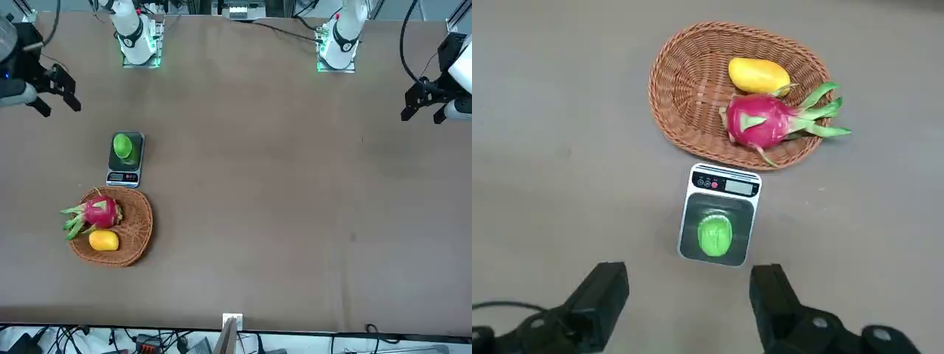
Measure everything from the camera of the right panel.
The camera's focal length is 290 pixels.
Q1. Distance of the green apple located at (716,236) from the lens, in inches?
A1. 20.4 in.

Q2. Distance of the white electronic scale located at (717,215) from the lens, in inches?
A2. 23.2 in.

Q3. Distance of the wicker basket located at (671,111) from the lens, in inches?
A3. 22.6 in.

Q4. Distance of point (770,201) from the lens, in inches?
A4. 24.0 in.

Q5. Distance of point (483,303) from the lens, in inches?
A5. 25.6 in.

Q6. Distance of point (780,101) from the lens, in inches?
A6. 19.3 in.

